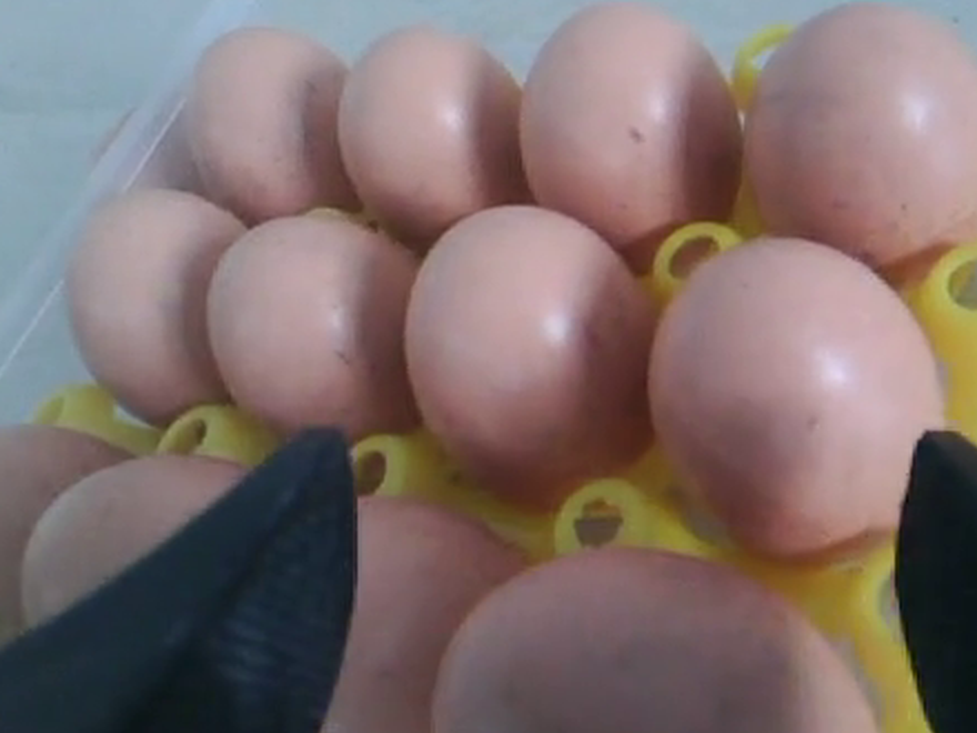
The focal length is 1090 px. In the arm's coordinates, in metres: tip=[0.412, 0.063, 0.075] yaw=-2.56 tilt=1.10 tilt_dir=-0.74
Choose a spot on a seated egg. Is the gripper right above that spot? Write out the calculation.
Seated egg: at (665, 683)
Where the gripper would land: (697, 568)
Gap right in the picture ≈ -0.004 m
Gap up in the picture ≈ -0.014 m
Picture right, in the arm's axes = (cos(yaw), sin(yaw)) = (cos(-2.56), sin(-2.56)) = (-0.836, -0.549)
Picture up, in the arm's axes = (-sin(yaw), cos(yaw)) = (0.549, -0.836)
Move = gap right × picture right + gap up × picture up = -0.004 × (-0.836, -0.549) + (-0.014) × (0.549, -0.836) = (-0.004, 0.014) m
New position = tip + move = (0.412, 0.063) + (-0.004, 0.014) = (0.408, 0.077) m
Distance to move = √((-0.004)² + 0.014²) = 0.015 m
Lined up (within 0.02 m)? 0.015 < 0.02, so yes
